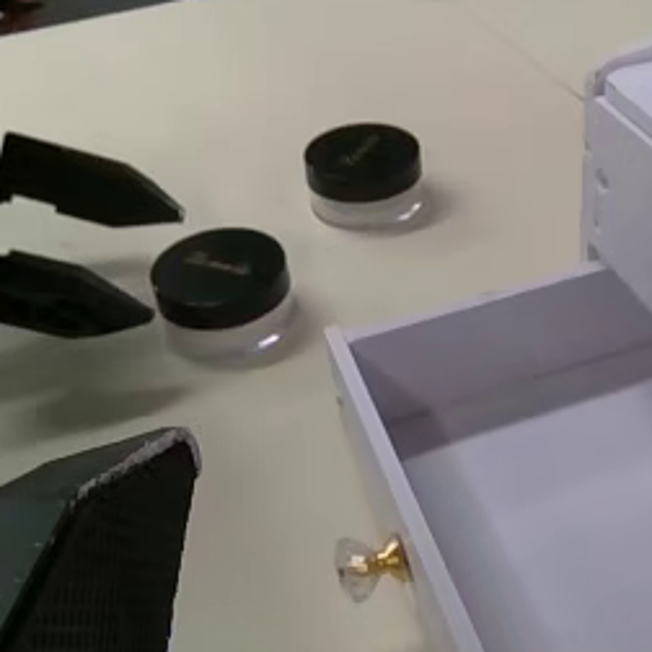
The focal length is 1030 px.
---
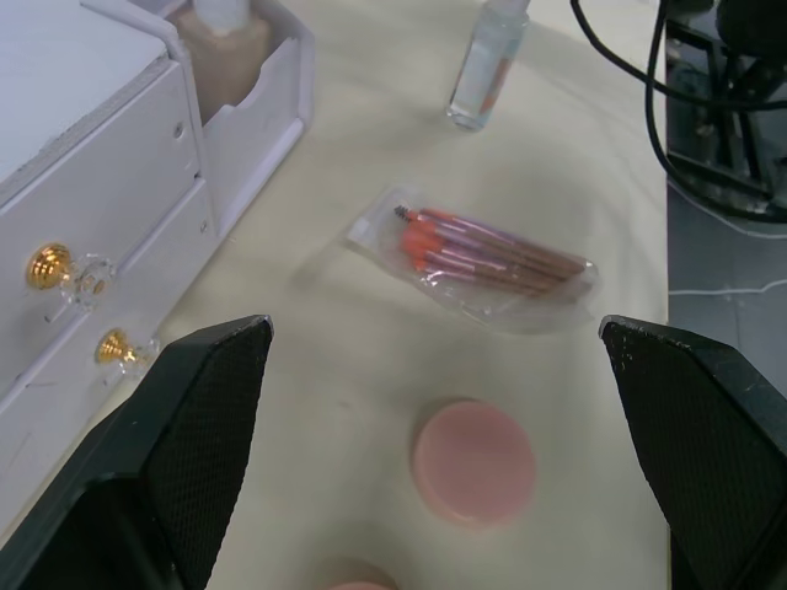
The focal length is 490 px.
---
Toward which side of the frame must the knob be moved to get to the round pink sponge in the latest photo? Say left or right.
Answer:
Right
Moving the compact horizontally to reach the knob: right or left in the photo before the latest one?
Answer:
Right
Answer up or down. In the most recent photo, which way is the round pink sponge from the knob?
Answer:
Down
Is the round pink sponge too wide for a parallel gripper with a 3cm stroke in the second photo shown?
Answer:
Yes
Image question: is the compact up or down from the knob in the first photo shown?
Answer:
Up
